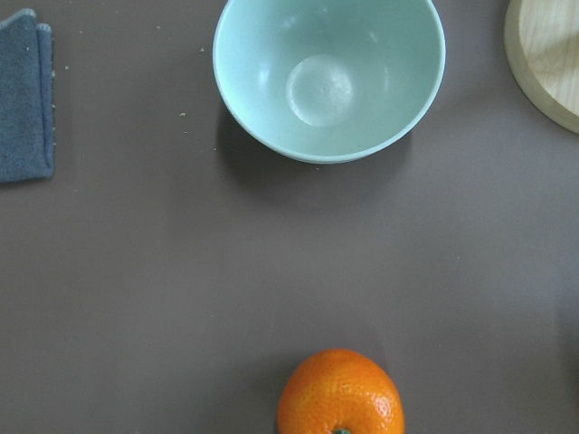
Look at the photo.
**Question:** Measure how far the spot at pixel <427, 172> and the spot at pixel <522, 202> are from each other. Answer in centimetres.
**Answer:** 6.6

**Question:** Camera-to-spot at pixel <111, 324> range (centimetres)?
**Answer:** 28.3

**Question:** Depth of the spot at pixel <427, 172> from the viewer (centimetres)?
**Answer:** 29.0

**Question:** Give the depth of the spot at pixel <366, 68> relative to the camera. Answer in centimetres.
**Answer:** 29.0

**Question:** Estimate depth: the spot at pixel <112, 250>. Answer in centimetres.
**Answer:** 29.1

